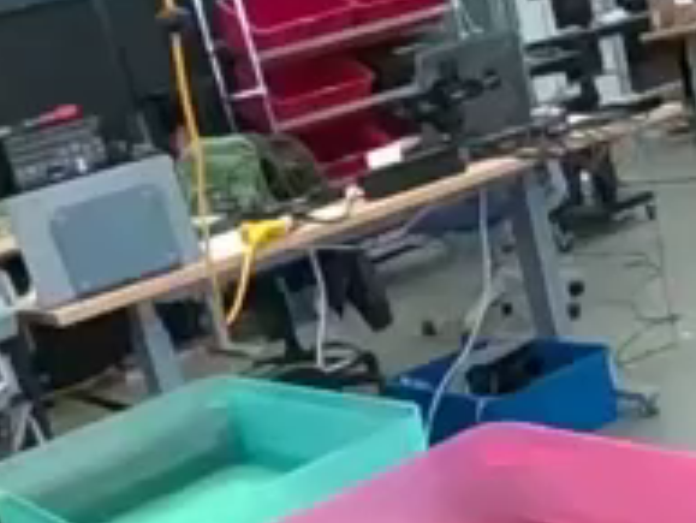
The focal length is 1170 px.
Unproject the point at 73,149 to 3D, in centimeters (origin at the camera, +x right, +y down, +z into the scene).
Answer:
(-80.8, -32.0, 355.5)

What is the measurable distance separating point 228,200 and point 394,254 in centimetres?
146.9

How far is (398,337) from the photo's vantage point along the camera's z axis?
12.511ft

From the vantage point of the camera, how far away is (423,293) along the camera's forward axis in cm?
408.0

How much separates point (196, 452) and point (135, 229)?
152.9 centimetres

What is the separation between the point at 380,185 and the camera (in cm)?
274.2

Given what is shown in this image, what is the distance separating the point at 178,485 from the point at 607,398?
2233mm

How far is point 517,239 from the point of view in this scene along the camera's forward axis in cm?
317.9

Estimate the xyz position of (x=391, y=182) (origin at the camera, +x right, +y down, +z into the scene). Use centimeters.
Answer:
(10.0, -17.4, 275.6)

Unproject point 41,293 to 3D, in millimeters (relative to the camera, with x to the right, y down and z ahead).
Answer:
(-576, 65, 2232)

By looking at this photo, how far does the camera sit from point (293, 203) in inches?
108.52

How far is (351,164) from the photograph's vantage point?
10.225ft

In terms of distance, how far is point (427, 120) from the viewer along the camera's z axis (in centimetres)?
330.2

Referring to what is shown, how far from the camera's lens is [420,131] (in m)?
3.198

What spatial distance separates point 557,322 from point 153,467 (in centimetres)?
261.7

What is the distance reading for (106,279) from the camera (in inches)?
89.29

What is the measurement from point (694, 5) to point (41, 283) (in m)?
3.505
